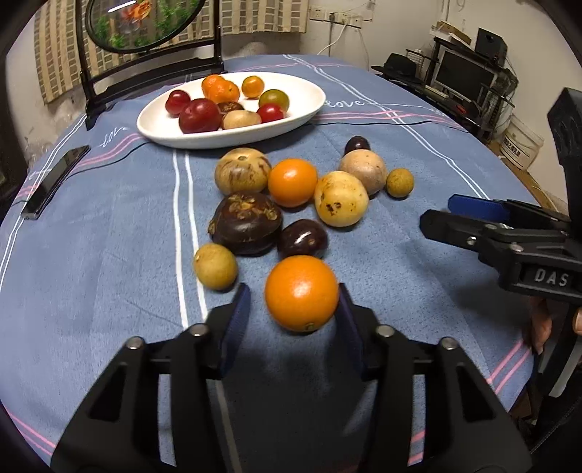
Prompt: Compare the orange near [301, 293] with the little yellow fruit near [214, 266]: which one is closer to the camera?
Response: The orange

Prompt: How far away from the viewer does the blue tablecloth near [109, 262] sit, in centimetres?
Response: ~12.6 cm

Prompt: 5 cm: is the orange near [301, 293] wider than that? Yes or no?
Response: No

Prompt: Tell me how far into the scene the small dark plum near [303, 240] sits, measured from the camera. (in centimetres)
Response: ~12.3 cm

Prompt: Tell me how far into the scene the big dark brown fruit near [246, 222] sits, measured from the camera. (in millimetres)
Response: ~128 mm

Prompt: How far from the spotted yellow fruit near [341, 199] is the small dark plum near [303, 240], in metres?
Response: ~0.040 m

